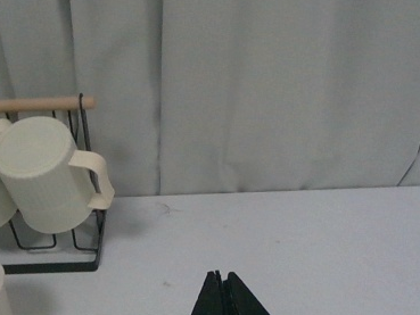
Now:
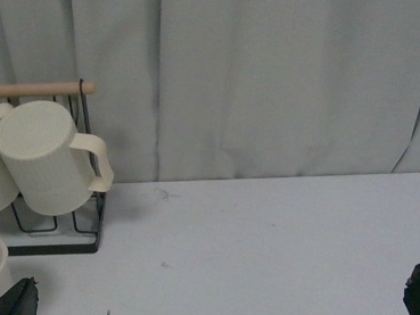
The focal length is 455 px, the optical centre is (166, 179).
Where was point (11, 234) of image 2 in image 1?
[10, 252]
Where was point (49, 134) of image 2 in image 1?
[47, 152]
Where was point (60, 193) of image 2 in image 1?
[59, 211]
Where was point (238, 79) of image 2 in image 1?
[241, 91]
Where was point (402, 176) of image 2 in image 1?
[409, 190]
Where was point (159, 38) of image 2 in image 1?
[161, 50]
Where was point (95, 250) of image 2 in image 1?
[94, 268]
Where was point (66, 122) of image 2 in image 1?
[65, 139]
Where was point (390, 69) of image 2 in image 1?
[398, 82]
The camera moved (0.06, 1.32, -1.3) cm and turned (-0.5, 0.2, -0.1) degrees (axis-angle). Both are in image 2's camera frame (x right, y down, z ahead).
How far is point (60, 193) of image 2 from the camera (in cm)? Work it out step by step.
Match in image 1: (59, 211)
Lens distortion: small
With the camera's turn undone = (59, 211) rotated by (0.5, -0.2, 0.1) degrees = (57, 207)
Parallax in y = 207 - 193 = 14 px
Pixels from centre = 207 - 179 = 28 px
Depth = (focal length * move down - pixels from centre * move ahead) / parallax = (455 * 1.32 - 28 * (-1.3)) / 14 = (600.6 - (-36.4)) / 14 = 637 / 14 = 45.5 cm
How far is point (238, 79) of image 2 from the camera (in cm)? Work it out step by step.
Match in image 1: (241, 91)
Lens distortion: small
With the camera's turn undone = (241, 91) rotated by (0.5, -0.2, 0.1) degrees = (240, 87)
Parallax in y = 87 - 79 = 8 px, too small to triangulate
Estimated depth: about 53.6 cm
